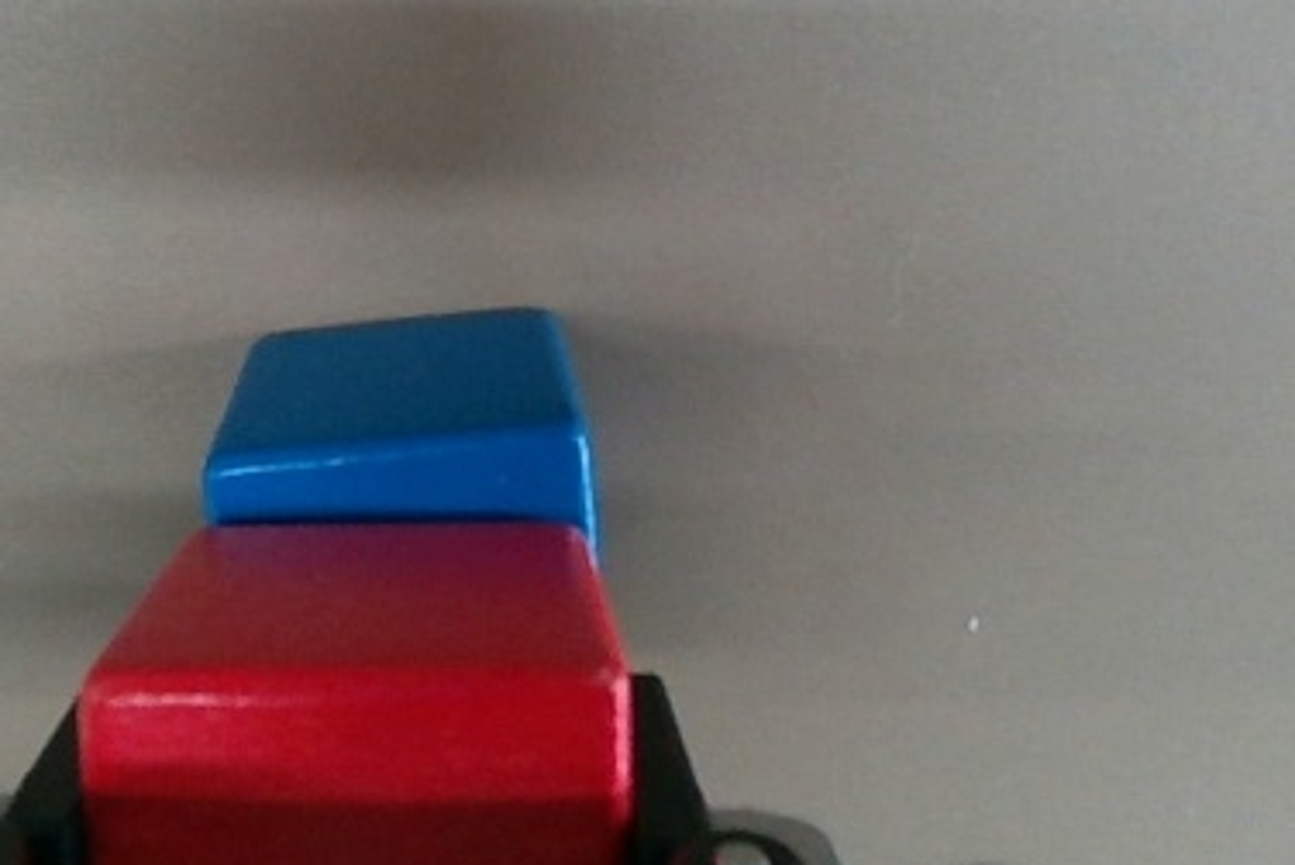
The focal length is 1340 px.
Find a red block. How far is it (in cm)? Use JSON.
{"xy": [356, 728], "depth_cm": 12.4}
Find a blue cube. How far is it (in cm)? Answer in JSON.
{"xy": [411, 418], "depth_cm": 17.6}
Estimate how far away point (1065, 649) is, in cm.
23.5
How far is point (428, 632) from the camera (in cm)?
13.6
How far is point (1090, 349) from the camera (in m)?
0.219
